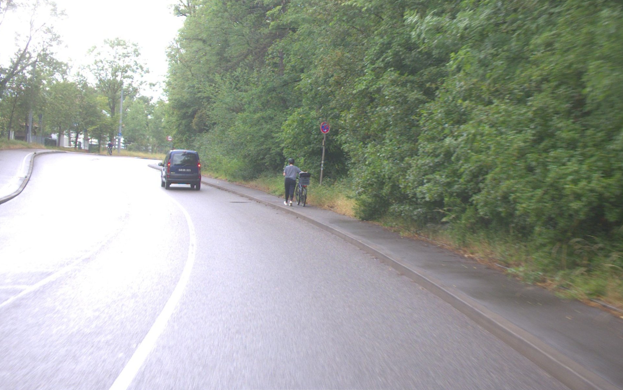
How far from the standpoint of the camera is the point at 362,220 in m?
27.7

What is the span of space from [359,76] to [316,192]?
1053 centimetres

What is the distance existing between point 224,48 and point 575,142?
5529 centimetres

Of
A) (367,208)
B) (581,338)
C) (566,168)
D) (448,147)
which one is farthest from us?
(367,208)

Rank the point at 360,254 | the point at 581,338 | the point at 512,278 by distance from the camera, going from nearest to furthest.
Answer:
the point at 581,338 → the point at 512,278 → the point at 360,254

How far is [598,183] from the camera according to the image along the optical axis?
12.3m

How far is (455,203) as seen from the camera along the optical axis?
63.3ft

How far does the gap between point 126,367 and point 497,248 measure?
9.99m

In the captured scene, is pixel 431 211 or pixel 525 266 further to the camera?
pixel 431 211

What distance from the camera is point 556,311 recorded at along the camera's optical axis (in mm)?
11531

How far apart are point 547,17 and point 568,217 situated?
2.81 metres

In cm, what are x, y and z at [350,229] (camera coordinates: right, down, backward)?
(84, 75, -2435)

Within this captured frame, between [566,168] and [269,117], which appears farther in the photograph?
[269,117]

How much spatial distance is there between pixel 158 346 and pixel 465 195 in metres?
10.8

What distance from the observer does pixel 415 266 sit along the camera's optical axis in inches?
651

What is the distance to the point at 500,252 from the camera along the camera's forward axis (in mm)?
17532

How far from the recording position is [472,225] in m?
19.1

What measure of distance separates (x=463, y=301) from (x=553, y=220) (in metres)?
2.71

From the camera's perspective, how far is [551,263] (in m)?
14.6

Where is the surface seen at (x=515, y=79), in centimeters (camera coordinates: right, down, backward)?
(295, -165, -1612)

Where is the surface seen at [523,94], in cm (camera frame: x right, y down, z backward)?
(305, -143, -1608)

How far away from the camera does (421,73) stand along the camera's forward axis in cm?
2545

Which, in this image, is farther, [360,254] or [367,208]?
[367,208]
